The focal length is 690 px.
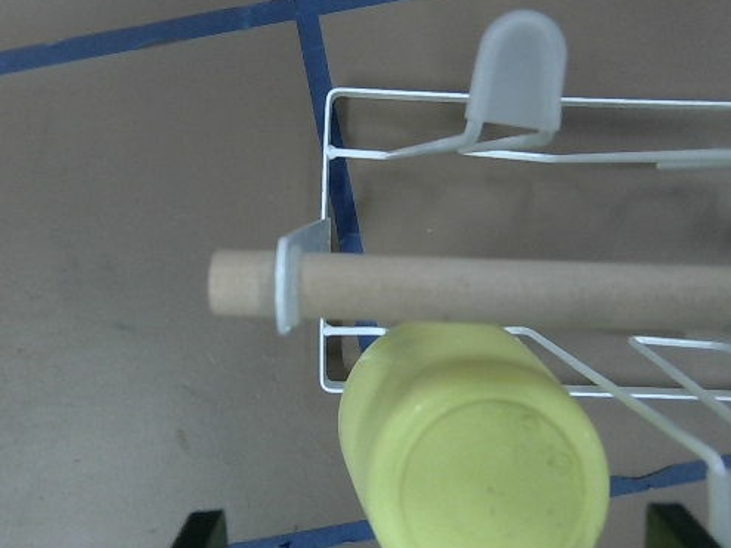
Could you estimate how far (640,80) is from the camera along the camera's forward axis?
0.301 meters

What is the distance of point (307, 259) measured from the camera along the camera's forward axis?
138 millimetres

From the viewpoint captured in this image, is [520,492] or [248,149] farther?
[248,149]

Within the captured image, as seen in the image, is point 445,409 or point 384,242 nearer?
point 445,409

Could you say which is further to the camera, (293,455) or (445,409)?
(293,455)

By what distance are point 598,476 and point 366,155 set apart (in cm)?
18.3

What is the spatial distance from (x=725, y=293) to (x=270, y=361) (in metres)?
0.218

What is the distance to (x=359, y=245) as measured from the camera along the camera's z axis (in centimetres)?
31.0

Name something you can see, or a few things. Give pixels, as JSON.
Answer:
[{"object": "white wire rack", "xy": [517, 70]}]

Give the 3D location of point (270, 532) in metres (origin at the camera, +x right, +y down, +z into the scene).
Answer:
(-0.044, 0.122, 0.324)

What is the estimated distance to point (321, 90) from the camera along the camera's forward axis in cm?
30.4

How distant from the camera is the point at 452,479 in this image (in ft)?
0.516

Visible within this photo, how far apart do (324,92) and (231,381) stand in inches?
5.42

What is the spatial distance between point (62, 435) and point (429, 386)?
22.7 centimetres

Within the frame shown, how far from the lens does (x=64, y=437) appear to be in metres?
0.321

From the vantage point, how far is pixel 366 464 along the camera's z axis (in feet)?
0.549

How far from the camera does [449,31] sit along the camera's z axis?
301 millimetres

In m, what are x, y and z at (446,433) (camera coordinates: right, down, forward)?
(0.019, 0.036, 0.157)
